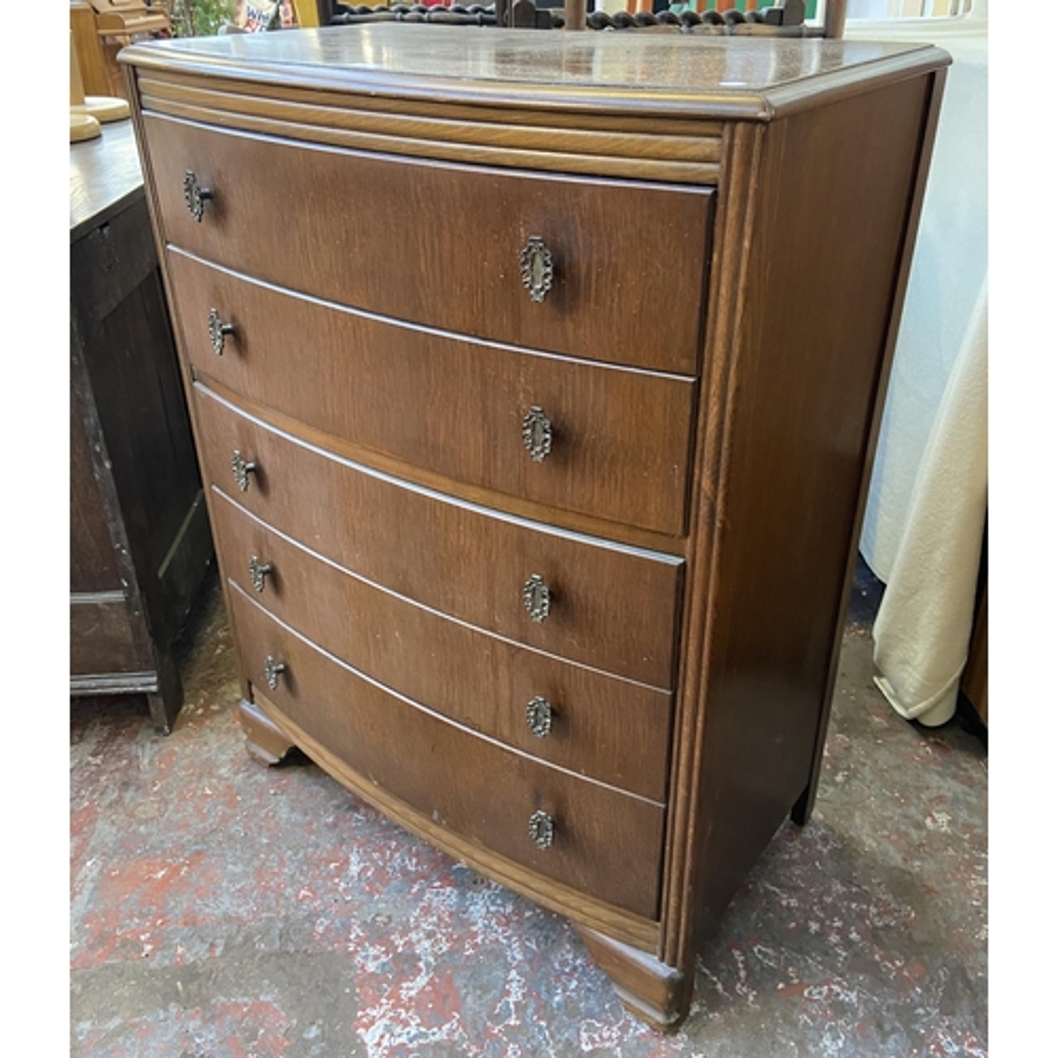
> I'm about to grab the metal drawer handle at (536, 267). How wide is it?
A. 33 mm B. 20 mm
A
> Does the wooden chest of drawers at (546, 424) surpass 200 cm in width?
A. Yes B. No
B
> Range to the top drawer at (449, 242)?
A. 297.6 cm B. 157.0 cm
B
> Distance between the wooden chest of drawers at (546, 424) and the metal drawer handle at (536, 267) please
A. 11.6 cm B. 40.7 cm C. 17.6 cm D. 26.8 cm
C
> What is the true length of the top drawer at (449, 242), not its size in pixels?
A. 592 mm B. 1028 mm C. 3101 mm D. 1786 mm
A
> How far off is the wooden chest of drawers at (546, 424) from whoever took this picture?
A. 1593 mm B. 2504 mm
A
